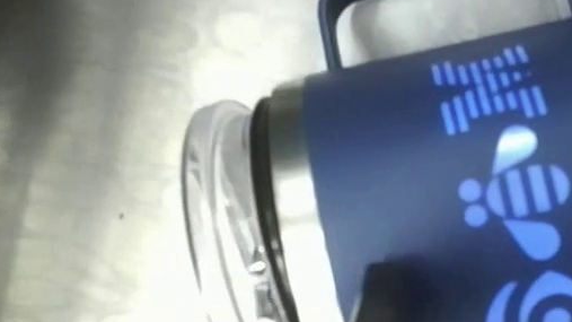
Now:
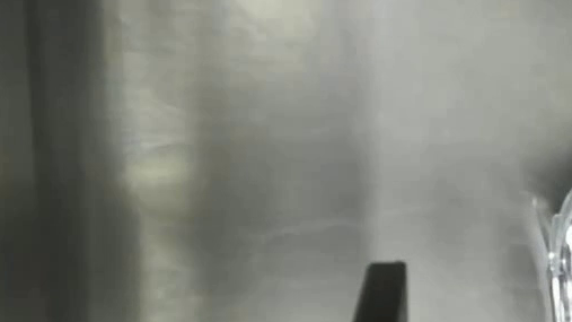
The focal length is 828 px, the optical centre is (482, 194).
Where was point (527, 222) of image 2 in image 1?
hidden
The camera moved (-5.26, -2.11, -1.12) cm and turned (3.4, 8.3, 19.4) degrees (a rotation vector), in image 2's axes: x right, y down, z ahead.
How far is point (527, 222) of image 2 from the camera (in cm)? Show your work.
In image 1: hidden, so can't triangulate
Depth by eye: about 25.0 cm
